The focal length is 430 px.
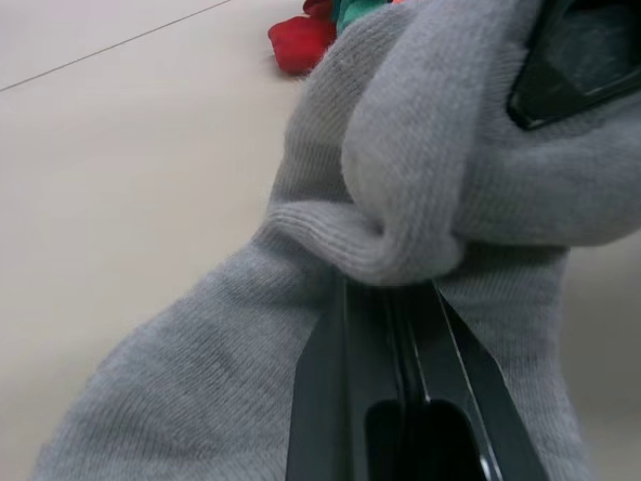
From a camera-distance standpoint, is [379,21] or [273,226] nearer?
[379,21]

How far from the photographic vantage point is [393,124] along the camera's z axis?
0.06m

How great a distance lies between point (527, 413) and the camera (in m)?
0.08

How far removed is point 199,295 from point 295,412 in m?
0.03

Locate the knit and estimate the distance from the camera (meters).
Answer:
(447, 158), 0.054 meters

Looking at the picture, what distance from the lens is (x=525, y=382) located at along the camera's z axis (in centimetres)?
8.3

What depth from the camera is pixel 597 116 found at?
5.9 centimetres

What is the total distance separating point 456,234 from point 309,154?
0.112 ft

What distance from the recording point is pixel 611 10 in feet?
0.20

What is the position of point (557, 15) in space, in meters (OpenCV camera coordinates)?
(0.034, -0.032, 0.060)

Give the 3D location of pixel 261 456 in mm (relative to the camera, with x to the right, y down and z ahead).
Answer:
(-11, 38, 76)

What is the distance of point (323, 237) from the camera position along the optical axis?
0.254 ft

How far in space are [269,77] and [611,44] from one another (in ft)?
0.60

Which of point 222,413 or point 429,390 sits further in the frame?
point 222,413

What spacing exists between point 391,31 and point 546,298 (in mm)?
59

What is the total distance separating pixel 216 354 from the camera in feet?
0.27

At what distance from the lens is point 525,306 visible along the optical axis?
0.281 feet
